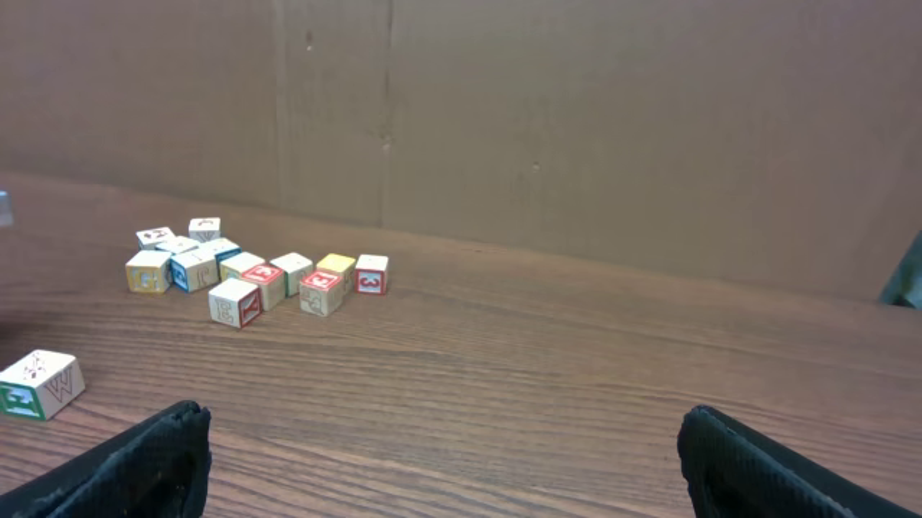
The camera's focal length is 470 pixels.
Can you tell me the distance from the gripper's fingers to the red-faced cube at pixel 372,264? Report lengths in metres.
0.391
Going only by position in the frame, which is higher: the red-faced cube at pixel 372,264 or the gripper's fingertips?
the red-faced cube at pixel 372,264
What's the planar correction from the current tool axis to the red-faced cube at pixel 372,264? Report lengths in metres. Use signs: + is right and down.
(-0.088, 0.133)
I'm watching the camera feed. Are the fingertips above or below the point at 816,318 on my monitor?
below
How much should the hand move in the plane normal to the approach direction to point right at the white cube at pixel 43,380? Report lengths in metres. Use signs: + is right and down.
(-0.261, 0.121)
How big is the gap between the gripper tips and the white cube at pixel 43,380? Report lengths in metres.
0.328
